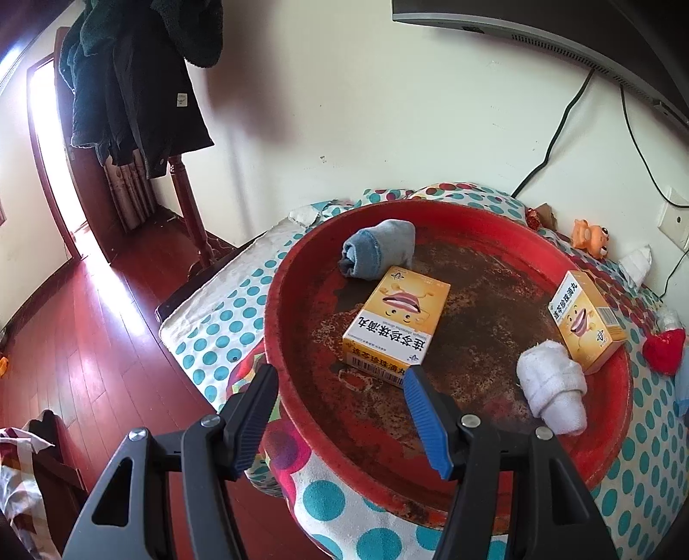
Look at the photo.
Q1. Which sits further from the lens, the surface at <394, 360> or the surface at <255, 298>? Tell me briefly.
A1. The surface at <255, 298>, by depth.

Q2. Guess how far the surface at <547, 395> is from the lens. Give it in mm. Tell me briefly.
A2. 124 mm.

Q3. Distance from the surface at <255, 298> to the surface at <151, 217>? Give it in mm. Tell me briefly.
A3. 2227 mm

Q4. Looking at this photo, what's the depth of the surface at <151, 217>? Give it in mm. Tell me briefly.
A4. Around 1869 mm.

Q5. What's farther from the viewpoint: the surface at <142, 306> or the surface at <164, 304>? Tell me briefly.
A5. The surface at <142, 306>, it's more distant.

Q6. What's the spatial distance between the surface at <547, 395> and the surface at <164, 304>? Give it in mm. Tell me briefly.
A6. It comes to 584 mm.

